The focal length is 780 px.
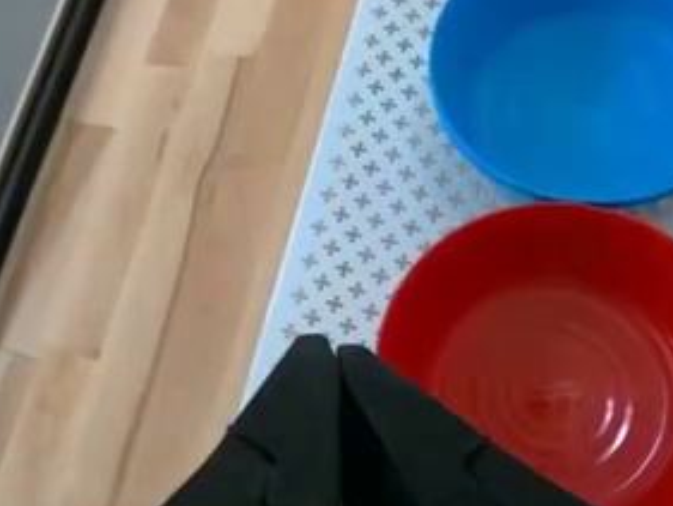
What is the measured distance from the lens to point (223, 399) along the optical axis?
1.539ft

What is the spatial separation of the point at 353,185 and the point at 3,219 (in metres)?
0.30

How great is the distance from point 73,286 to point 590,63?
1.154 ft

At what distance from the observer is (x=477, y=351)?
294 millimetres

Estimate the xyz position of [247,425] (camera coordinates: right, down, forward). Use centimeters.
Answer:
(-0.9, 1.7, 7.8)

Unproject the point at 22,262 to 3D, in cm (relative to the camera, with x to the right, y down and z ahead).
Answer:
(-22.0, 0.7, 52.6)

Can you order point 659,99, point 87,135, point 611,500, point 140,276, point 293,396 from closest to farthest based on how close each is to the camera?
point 293,396 → point 611,500 → point 659,99 → point 140,276 → point 87,135

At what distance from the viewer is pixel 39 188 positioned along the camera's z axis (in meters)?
0.54

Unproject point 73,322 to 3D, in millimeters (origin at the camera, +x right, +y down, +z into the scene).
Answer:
(-176, 46, 504)

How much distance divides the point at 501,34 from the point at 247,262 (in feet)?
0.75

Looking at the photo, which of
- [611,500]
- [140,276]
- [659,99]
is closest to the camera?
[611,500]

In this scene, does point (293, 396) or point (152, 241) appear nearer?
point (293, 396)

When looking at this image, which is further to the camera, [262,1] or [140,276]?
[262,1]

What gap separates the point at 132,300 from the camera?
501mm

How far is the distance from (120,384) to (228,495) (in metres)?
0.44

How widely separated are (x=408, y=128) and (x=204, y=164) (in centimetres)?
21.0

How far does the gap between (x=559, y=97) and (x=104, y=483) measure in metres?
0.34

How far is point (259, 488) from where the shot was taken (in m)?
0.07

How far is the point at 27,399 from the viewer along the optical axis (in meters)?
0.49

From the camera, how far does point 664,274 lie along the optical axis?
270 millimetres

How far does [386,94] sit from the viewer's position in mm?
360

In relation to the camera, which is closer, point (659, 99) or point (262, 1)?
point (659, 99)

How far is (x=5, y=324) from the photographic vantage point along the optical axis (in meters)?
0.51
